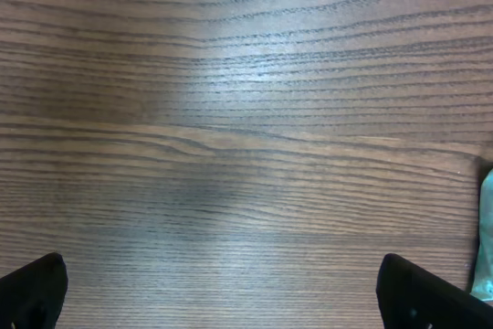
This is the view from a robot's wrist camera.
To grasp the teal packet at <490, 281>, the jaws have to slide right.
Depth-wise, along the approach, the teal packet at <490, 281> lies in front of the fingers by 0.109 meters.
